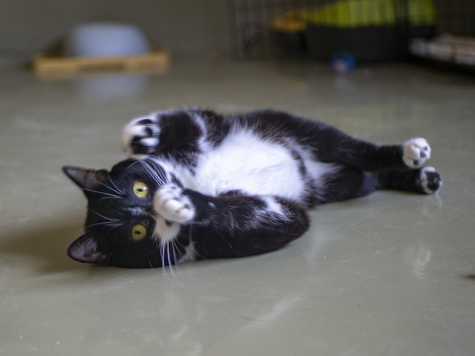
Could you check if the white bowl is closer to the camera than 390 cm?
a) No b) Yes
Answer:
b)
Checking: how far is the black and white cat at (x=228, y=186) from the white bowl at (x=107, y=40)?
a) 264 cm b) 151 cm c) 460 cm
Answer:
b)
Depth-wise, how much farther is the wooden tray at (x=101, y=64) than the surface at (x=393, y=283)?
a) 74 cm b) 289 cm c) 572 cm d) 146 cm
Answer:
d)
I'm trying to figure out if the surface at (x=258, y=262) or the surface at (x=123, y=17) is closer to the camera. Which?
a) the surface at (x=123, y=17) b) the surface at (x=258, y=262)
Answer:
b)
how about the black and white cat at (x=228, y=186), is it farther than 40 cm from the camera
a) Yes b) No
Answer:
a)
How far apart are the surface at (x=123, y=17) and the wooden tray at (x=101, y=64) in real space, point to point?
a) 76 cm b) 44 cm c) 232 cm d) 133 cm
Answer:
b)
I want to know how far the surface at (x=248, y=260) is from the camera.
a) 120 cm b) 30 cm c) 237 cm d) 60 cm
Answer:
d)
